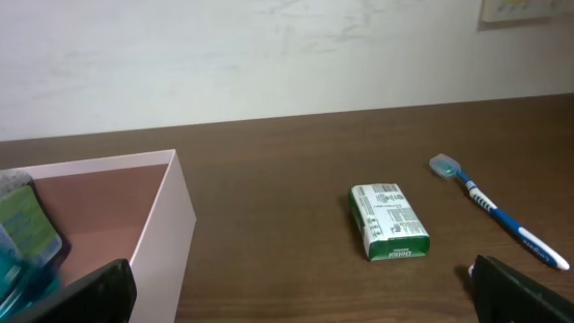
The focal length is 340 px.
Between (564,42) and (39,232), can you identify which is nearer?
(39,232)

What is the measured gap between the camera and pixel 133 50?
0.565 m

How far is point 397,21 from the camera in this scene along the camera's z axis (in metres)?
0.552

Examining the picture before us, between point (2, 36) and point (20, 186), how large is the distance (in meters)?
0.398

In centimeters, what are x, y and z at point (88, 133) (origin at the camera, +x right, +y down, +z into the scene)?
(-37.5, -5.4, 63.9)

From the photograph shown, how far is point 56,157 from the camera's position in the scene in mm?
562

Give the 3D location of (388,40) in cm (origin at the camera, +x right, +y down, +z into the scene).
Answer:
(17.4, -20.7, 56.7)

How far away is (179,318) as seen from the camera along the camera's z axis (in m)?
0.281

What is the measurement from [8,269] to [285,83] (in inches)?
17.96

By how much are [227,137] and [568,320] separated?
1.767 ft

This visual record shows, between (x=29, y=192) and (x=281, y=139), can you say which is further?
(x=281, y=139)

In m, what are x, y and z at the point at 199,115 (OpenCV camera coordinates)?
(-0.162, -0.086, 0.626)

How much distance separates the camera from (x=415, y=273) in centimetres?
29.7

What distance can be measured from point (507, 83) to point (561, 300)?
67.1 cm

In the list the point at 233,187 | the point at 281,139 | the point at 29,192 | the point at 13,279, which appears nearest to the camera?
the point at 13,279

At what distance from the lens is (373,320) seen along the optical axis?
263 mm

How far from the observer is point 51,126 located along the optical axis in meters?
0.631

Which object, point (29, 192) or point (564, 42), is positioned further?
point (564, 42)

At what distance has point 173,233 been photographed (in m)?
0.300

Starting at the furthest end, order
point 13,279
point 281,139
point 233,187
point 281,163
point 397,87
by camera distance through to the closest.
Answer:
1. point 397,87
2. point 281,139
3. point 281,163
4. point 233,187
5. point 13,279

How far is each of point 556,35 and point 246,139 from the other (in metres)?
0.571

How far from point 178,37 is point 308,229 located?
0.396m

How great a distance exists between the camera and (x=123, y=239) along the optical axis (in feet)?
1.223
